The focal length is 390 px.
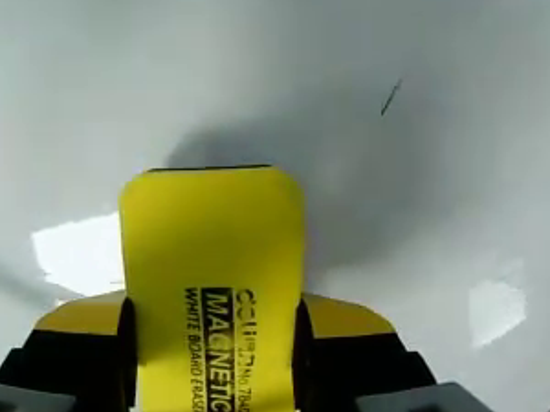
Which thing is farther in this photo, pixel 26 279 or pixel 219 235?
pixel 26 279

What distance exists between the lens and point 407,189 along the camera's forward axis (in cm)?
15.5

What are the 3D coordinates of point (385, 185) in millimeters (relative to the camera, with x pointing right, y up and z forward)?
(45, 7, 153)

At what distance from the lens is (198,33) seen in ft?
0.43

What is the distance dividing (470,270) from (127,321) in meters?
0.15

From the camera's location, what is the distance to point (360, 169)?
0.15 meters

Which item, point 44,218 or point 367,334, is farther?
point 44,218

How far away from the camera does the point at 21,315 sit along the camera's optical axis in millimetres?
139

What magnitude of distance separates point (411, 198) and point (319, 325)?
0.09 m

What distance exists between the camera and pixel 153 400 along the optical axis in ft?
0.32

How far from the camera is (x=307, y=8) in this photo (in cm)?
13.6

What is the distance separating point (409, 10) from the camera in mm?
143

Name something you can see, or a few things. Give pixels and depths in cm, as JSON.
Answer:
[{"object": "eraser", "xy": [211, 304], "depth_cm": 9.5}]

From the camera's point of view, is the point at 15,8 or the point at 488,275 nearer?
the point at 15,8

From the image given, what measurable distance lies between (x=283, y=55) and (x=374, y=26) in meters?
0.04

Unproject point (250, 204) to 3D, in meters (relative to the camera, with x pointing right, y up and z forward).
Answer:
(-0.006, 0.000, 0.095)

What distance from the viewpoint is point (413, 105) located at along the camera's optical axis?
149 millimetres
